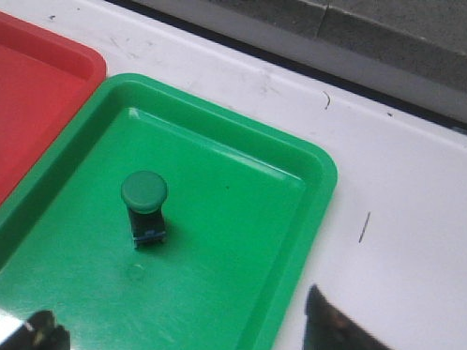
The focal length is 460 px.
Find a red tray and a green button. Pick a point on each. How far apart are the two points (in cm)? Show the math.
Red tray: at (1, 82), depth ≈ 51.9 cm
Green button: at (144, 187), depth ≈ 37.1 cm
Gap across the image ≈ 21.1 cm
Depth gap = 51.9 - 37.1 = 14.8 cm
Total distance = √(gap across the image² + depth gap²) = √(21.1² + 14.8²) = 25.8 cm
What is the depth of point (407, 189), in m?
0.48
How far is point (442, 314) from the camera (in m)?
0.41
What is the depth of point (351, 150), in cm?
50.0
